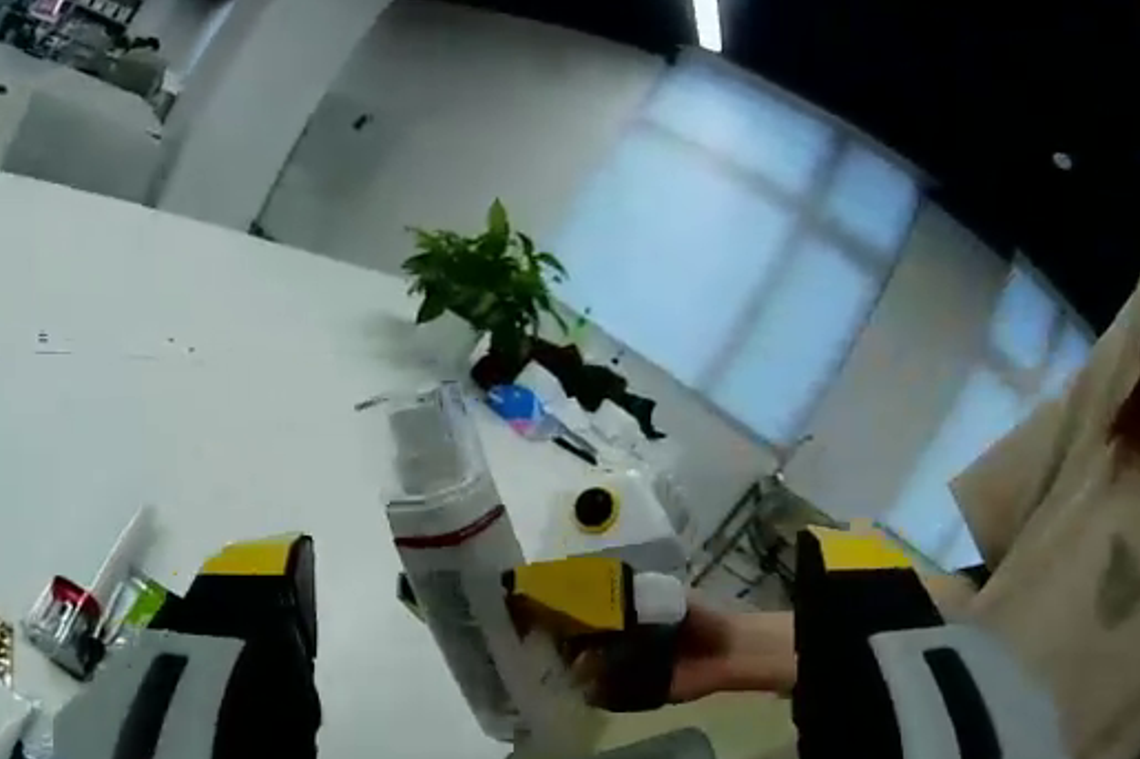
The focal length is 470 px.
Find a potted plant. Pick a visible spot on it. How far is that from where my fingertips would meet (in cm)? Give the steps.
Where the fingertips would meet: at (532, 520), depth ≈ 12.4 cm
Potted plant: at (483, 277), depth ≈ 99.9 cm
Ahead = object depth − fingertip depth = 99.9 − 12.4 = 87.5 cm
Right of the fingertips ≈ -12.2 cm
Down from the fingertips ≈ -18.4 cm
Distance = √(ahead² + right² + down²) = √(87.5² + (-12.2)² + (-18.4)²) = 90.2 cm
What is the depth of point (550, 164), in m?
2.40
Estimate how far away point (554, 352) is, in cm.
120.0
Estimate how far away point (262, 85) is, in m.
2.02
